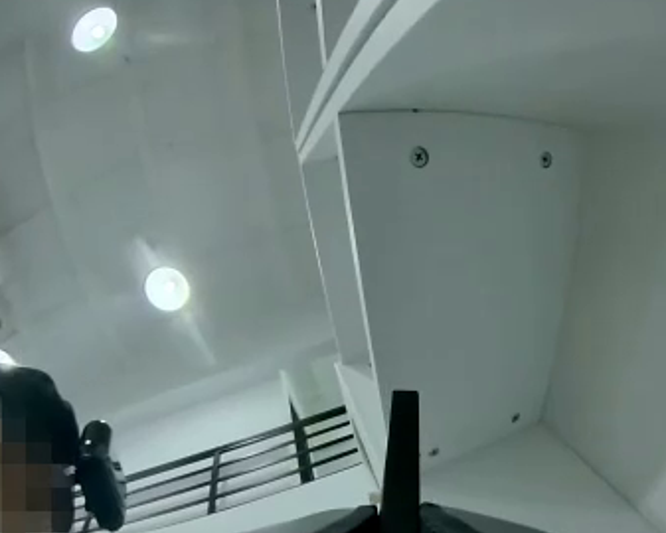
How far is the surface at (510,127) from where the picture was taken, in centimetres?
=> 20.6 centimetres.
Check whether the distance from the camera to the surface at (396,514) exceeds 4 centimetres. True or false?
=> True.
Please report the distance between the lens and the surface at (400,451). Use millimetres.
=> 101 millimetres.
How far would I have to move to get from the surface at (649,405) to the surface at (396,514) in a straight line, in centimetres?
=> 22.9 centimetres.
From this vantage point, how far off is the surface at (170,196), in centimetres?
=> 103.4 centimetres.
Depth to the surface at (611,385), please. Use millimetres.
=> 173 millimetres.
